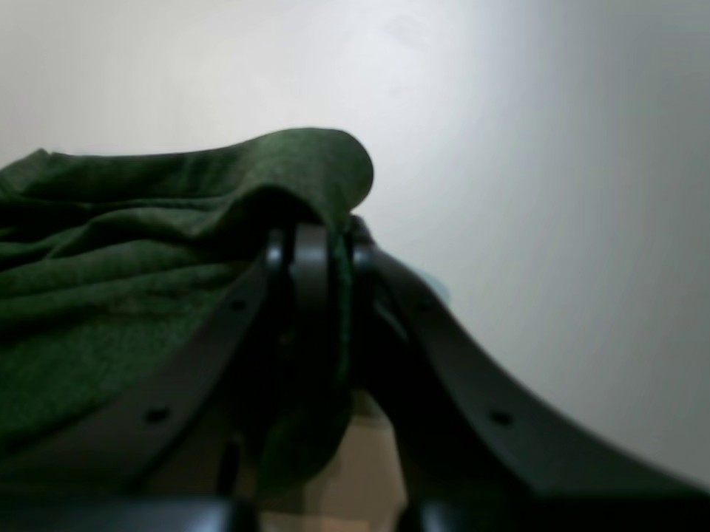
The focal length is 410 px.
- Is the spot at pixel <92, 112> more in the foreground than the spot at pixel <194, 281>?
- no
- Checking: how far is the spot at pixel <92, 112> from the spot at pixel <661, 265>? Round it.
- around 8 in
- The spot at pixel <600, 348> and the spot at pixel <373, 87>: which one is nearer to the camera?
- the spot at pixel <600, 348>
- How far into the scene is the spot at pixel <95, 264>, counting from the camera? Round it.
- around 5 in
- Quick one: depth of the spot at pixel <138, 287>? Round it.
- around 5 in
